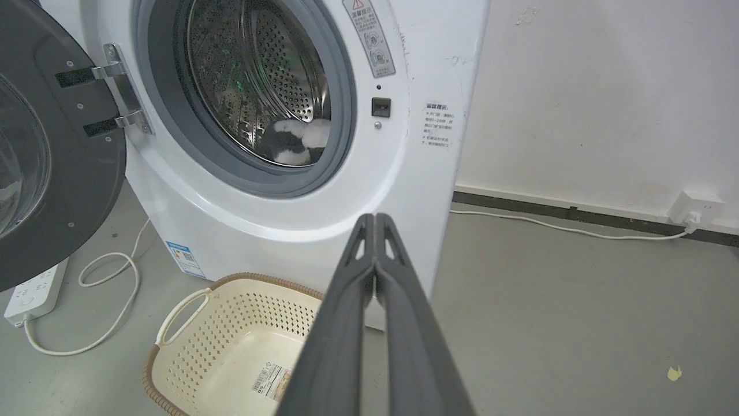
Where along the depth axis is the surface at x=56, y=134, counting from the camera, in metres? 0.376
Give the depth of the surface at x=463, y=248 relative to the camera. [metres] 0.803
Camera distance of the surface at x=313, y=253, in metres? 0.490
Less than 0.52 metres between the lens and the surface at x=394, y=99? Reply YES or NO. YES
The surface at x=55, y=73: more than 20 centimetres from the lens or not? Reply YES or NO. YES
